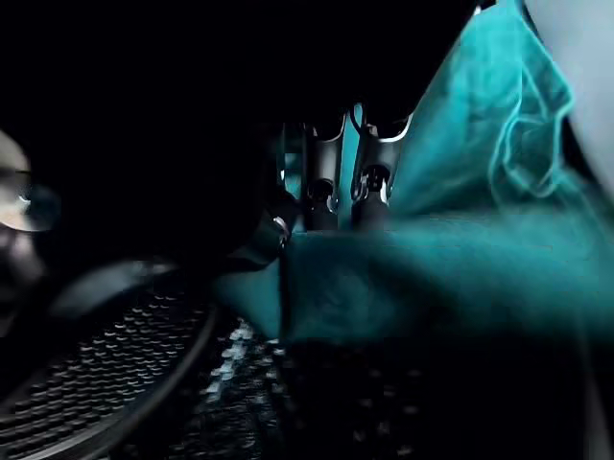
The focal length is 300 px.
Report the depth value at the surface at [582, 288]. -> That's 9.1 cm.
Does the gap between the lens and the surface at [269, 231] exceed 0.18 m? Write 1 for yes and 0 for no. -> 0
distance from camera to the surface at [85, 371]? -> 11.7 cm from the camera.
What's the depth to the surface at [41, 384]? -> Its depth is about 16.5 cm.
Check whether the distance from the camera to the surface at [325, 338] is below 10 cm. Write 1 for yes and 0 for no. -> 1
